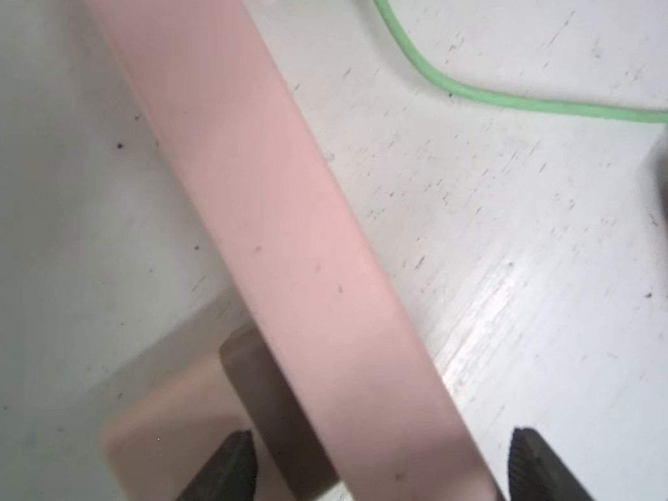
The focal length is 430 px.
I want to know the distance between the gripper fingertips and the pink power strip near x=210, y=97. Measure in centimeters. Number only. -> 8.0
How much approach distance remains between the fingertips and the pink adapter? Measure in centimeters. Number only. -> 0.6
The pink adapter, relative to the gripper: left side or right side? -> left
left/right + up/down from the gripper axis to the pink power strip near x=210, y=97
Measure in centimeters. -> 3.5 to the left, then 6.8 up
